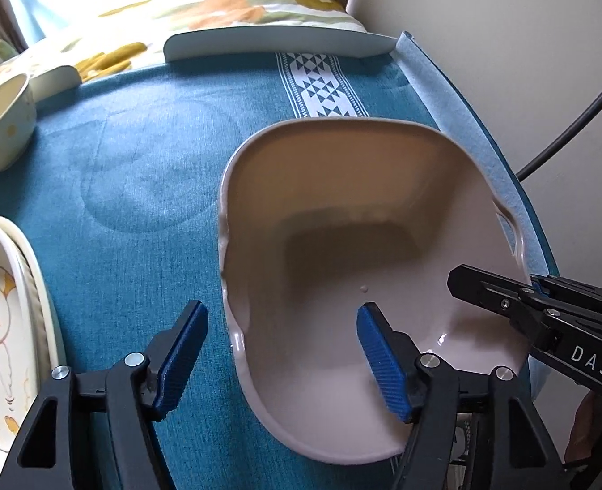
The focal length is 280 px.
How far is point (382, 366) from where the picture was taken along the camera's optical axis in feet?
0.280

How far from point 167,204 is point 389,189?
144 mm

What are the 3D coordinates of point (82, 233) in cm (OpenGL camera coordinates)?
(-14.4, 0.7, -14.0)

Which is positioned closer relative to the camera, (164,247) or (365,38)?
(164,247)

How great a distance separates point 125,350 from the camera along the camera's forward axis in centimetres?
12.1

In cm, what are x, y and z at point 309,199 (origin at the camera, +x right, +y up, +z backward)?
(0.5, 2.7, -16.5)

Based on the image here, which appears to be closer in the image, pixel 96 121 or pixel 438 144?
pixel 438 144

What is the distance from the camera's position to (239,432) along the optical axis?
0.383 ft

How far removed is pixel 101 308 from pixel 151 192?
82mm

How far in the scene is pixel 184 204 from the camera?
0.163 meters

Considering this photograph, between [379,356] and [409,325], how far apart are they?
7.8 cm

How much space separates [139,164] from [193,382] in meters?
0.150

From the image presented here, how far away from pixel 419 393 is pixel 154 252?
0.494 ft

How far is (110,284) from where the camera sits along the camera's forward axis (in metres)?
0.133

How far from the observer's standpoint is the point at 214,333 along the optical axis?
0.449 ft

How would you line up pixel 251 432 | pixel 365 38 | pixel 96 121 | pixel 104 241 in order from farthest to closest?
pixel 365 38, pixel 96 121, pixel 104 241, pixel 251 432

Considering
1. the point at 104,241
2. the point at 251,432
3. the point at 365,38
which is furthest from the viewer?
the point at 365,38

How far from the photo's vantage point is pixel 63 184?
0.149 m

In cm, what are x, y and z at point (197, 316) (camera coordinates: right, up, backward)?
(-4.0, -2.8, -9.9)

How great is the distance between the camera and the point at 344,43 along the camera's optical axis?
25.3cm

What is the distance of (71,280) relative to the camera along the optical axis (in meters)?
0.127

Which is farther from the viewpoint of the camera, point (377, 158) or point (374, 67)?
point (374, 67)

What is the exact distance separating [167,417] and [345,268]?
133 millimetres
